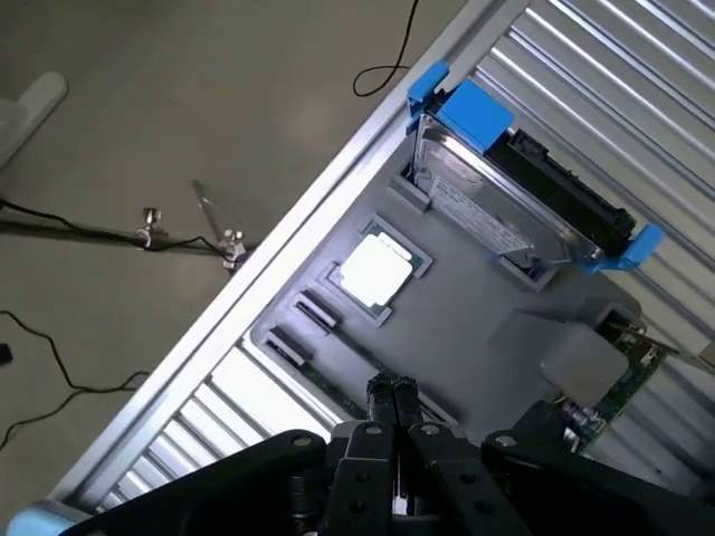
What depth does the camera see the grey tray at [492, 336] at? In centimetres, please.
32.3
What's the z-distance of the spot at [466, 84] from the camera? In centimetres, please.
17.9
If I drew a straight line from the square silver chip at [373, 271] to the grey tray at [492, 336], how long would it be? In centimetres, please.
10.0
